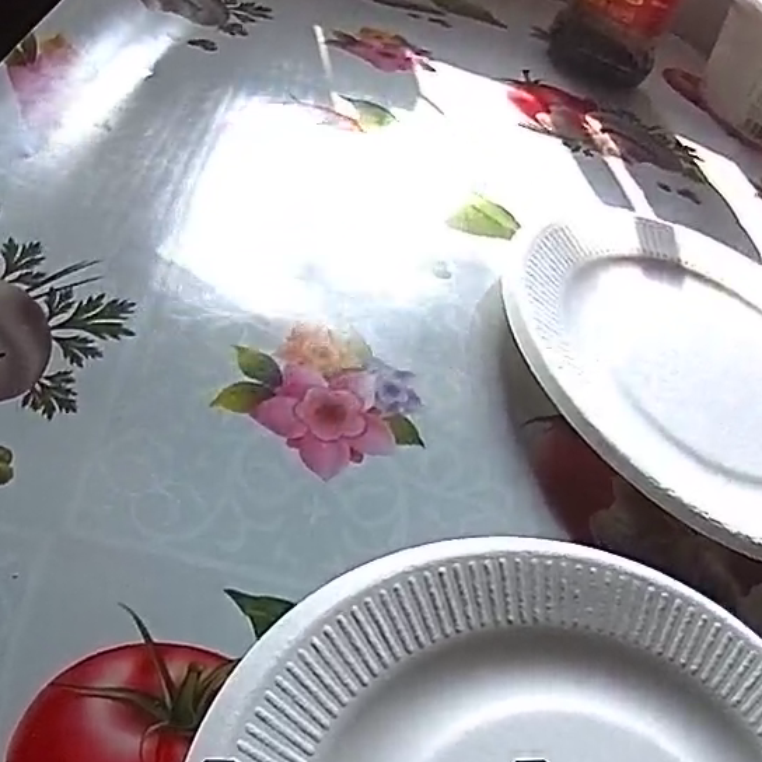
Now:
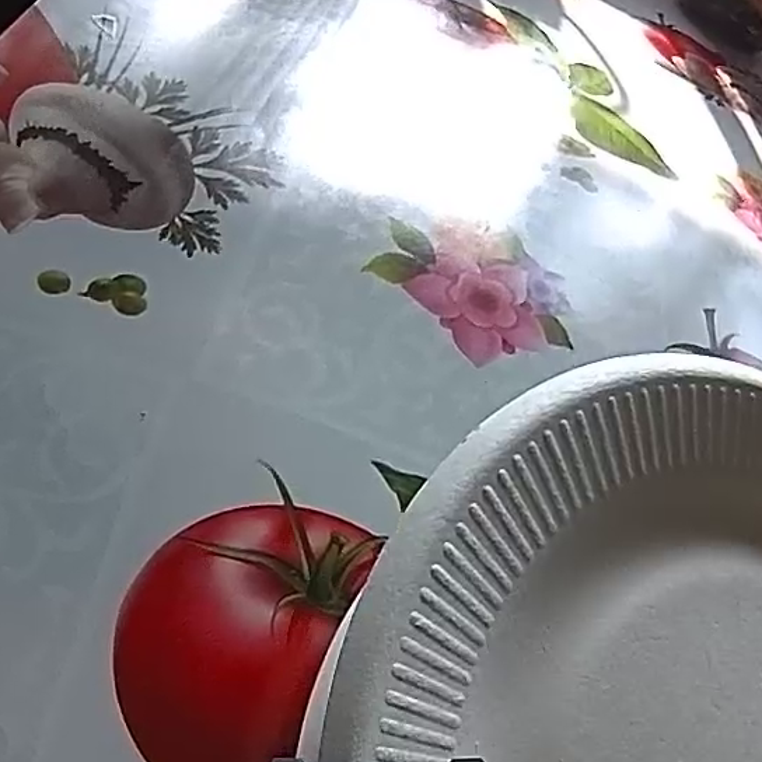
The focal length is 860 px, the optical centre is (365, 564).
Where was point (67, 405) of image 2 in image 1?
out of view
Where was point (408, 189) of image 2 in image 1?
[255, 314]
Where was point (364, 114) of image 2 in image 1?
[213, 243]
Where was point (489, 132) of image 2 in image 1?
[338, 237]
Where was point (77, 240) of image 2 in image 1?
out of view
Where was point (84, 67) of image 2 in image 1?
out of view
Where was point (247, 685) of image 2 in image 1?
out of view
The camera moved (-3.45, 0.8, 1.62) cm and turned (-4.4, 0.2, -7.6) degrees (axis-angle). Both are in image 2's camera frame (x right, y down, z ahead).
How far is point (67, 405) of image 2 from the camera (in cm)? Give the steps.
In image 1: out of view, so can't triangulate
Depth ≈ 16.5 cm
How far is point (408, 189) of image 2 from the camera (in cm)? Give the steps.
In image 1: (255, 314)
Lens distortion: too large to triangulate
Depth ≈ 22.8 cm
